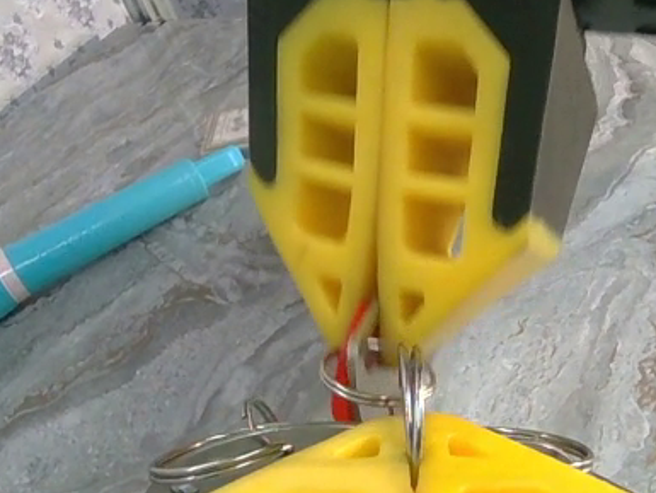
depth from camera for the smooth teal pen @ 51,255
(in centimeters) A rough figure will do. 45 centimetres
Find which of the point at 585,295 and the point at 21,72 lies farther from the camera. the point at 21,72
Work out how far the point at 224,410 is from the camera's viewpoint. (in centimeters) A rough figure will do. 35 centimetres
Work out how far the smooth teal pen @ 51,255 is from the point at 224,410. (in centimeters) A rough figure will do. 17 centimetres
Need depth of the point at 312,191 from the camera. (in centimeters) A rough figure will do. 12 centimetres
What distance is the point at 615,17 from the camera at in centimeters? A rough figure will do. 13 centimetres
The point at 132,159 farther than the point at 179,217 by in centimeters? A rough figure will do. 8 centimetres
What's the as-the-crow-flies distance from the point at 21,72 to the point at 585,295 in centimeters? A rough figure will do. 65 centimetres
